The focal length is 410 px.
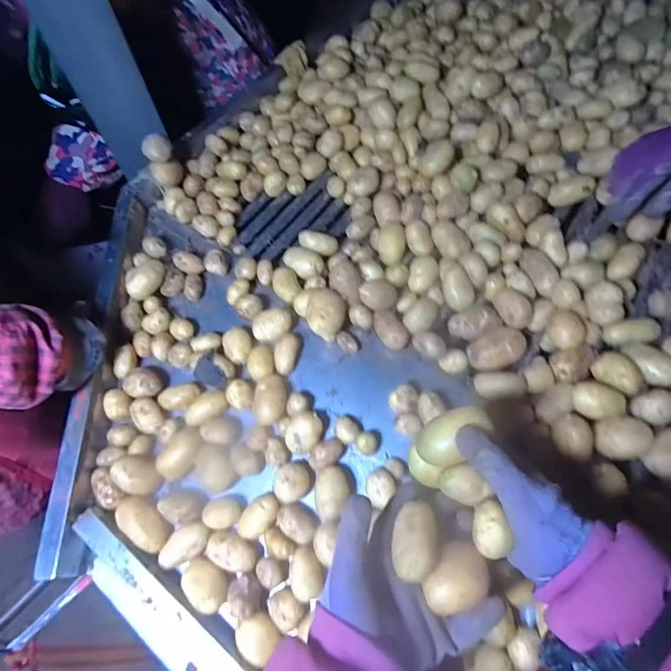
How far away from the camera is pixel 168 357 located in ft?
1.849

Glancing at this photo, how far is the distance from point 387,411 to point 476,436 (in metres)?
0.203

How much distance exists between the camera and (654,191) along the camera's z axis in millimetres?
491

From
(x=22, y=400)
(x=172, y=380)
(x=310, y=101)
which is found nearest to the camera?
(x=22, y=400)

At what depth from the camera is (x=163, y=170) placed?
65.9 centimetres

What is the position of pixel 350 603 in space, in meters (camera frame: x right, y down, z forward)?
(0.010, 0.187, 0.285)

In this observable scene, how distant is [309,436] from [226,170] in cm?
47.7

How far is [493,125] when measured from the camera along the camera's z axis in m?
0.633

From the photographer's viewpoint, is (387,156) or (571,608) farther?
(387,156)

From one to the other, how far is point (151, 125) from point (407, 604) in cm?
83.1

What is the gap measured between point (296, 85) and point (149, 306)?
524mm

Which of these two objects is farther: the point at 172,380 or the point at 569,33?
the point at 569,33

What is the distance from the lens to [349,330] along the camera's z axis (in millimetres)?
549

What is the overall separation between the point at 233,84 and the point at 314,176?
460 mm

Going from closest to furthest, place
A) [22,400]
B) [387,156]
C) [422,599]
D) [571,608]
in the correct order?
[571,608], [422,599], [22,400], [387,156]

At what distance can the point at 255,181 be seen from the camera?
68.7 centimetres

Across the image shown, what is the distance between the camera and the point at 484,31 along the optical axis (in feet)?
2.604

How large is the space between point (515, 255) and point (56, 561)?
664mm

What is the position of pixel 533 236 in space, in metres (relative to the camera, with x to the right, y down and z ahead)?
(0.284, -0.142, 0.585)

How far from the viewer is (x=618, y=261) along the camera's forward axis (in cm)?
54.0

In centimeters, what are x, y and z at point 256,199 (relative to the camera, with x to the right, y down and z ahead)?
(-14.0, -24.0, 71.9)

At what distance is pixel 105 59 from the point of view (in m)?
0.649

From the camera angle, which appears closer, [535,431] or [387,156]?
[535,431]
